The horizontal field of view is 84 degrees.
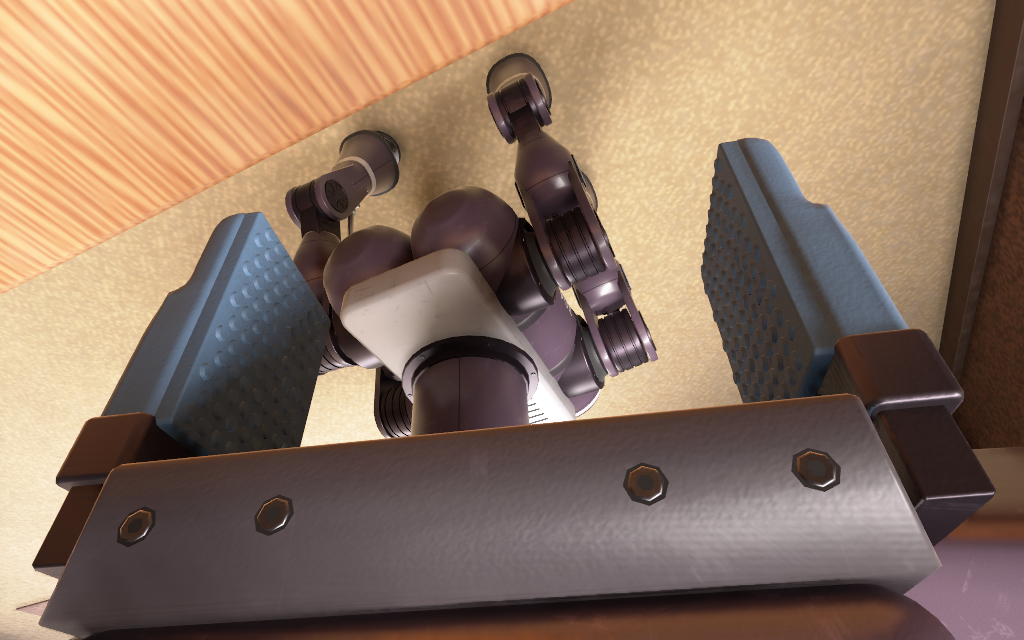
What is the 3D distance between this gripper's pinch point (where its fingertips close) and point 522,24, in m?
0.219

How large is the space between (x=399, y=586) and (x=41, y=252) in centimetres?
45.9

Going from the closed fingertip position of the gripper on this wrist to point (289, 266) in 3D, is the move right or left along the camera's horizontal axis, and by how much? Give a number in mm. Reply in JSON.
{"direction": "left", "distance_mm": 47}

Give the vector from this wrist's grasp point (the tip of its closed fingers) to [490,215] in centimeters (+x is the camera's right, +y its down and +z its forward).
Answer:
(-2.4, -11.5, 58.5)

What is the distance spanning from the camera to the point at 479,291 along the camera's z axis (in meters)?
0.697

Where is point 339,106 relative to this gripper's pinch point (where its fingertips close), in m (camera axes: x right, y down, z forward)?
(-0.095, -0.105, 0.193)

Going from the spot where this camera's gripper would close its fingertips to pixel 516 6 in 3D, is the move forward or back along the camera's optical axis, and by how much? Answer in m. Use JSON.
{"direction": "forward", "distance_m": 0.159}

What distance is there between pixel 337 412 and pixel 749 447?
196.7 centimetres

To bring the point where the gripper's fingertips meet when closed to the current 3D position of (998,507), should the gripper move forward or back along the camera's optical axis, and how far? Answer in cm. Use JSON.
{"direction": "forward", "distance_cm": 7.3}

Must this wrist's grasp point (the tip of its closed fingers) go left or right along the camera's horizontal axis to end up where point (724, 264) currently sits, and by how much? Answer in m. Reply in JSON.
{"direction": "right", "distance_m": 0.046}

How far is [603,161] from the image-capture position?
125.0 cm

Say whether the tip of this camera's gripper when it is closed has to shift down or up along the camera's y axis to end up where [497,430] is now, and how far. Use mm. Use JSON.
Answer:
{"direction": "down", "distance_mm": 31}

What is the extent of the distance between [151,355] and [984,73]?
154.7 centimetres

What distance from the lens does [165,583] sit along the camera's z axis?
63mm

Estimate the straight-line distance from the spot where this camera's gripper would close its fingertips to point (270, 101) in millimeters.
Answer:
254

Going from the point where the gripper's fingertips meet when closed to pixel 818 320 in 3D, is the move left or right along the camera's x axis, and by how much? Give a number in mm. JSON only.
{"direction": "right", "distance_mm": 47}

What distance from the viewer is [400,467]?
0.223ft

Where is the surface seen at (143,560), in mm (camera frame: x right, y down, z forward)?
(-43, 28, 66)

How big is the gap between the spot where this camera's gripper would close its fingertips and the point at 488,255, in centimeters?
58.8

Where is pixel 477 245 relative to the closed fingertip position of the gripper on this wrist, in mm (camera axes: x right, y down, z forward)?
(-39, -76, 576)
